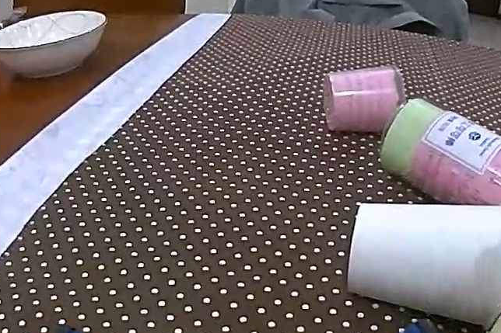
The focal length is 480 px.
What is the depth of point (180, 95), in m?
0.501
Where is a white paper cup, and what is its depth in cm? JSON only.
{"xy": [433, 258], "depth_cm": 23.1}
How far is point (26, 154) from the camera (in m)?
0.403
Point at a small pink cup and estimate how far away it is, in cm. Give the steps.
Pixel: (360, 100)
Opposite edges: (364, 69), (364, 132)
Apparent size = 132 - 69 = 63 px
True size ~ 5.8 cm
Distance from the camera = focal length * true size / apparent size = 480 * 5.8 / 63 = 44.2 cm
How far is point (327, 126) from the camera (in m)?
0.438
